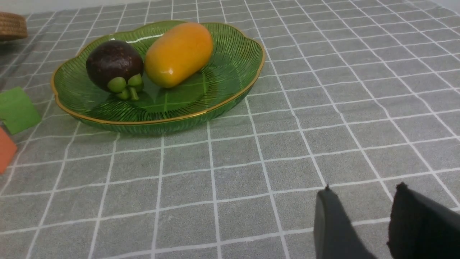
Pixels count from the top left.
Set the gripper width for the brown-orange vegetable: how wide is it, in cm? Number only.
6.1
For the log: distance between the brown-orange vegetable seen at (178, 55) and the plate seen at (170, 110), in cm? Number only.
6.6
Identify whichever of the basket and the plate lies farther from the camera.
basket
